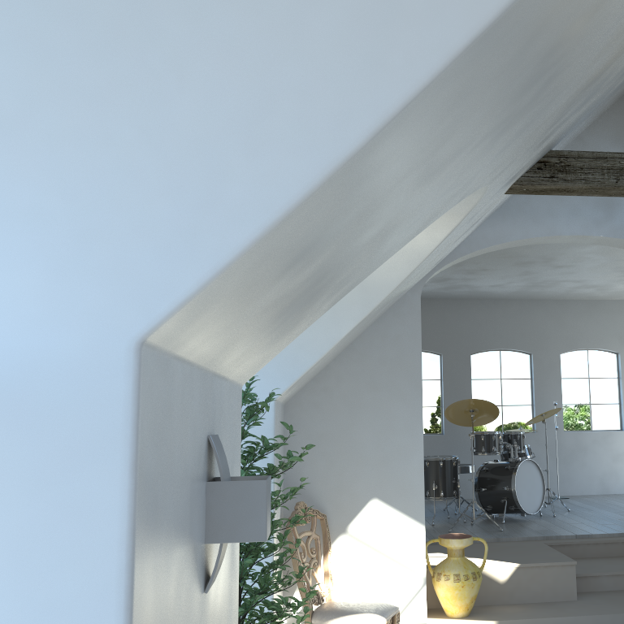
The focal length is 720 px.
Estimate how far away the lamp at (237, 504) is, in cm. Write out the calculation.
Edge pixels: (210, 434), (206, 593)
True size ≈ 35.2 cm
Size in the image = √((210 - 206)² + (593 - 434)²) = 159 px
Depth = focal length · true size / size in the image = 720 · 35.2 / 159 = 159.4 cm
